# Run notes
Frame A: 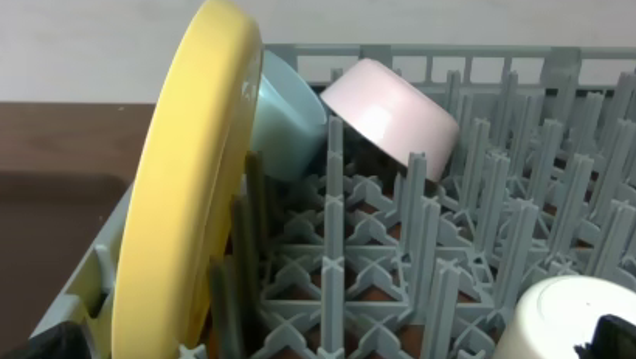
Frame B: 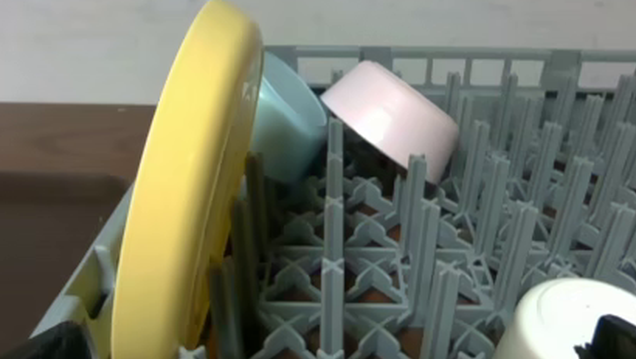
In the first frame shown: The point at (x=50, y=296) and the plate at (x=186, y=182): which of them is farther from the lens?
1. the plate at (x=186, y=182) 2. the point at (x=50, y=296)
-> 2.
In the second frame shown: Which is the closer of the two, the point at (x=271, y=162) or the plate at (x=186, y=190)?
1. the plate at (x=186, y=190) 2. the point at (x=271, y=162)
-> 1.
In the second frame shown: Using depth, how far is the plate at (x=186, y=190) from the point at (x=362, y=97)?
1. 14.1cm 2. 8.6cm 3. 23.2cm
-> 3.
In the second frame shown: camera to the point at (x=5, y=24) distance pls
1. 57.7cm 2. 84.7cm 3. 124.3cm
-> 1.
